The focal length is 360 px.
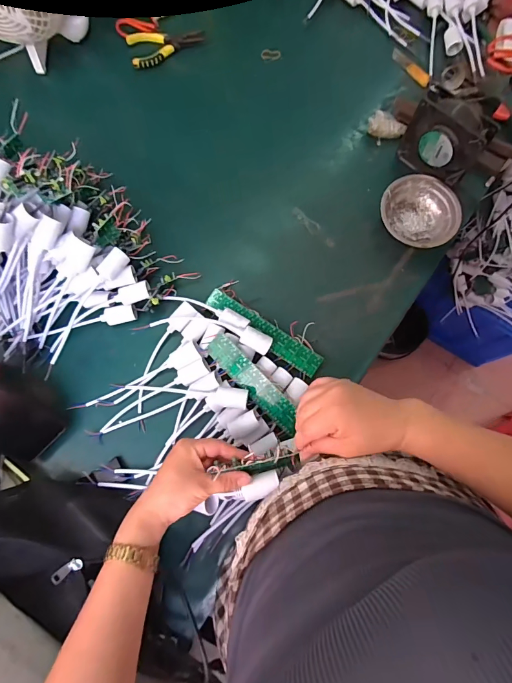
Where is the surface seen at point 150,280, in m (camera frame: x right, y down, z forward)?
(-0.170, -0.099, 0.592)

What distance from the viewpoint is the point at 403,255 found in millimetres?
618

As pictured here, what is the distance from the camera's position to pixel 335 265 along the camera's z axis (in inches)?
24.26

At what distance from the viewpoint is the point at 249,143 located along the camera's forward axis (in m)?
0.752

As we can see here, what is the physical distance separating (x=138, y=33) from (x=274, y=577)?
0.942 metres

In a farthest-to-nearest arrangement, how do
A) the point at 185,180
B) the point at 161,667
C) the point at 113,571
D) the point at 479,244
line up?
1. the point at 479,244
2. the point at 185,180
3. the point at 161,667
4. the point at 113,571

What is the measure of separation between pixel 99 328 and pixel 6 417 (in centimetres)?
17.4

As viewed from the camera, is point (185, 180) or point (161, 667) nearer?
point (161, 667)

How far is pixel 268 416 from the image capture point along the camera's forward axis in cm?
52.7

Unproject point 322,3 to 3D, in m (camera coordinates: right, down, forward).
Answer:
(0.136, -0.687, 0.741)

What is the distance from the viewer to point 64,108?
71.7 cm

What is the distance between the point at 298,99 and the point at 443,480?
2.470ft

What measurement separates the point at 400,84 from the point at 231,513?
0.833 metres

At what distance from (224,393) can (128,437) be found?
16.4 centimetres

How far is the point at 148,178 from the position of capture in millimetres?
709

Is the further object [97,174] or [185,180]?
[185,180]

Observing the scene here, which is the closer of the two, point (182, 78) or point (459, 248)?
point (182, 78)

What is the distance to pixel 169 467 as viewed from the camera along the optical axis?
1.293 ft

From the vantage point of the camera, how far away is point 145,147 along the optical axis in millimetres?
742

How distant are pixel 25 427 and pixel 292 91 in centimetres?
78.9

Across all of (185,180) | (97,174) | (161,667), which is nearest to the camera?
(161,667)

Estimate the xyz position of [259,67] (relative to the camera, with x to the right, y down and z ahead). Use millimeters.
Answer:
(7, -548, 730)

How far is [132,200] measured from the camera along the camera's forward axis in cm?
67.4
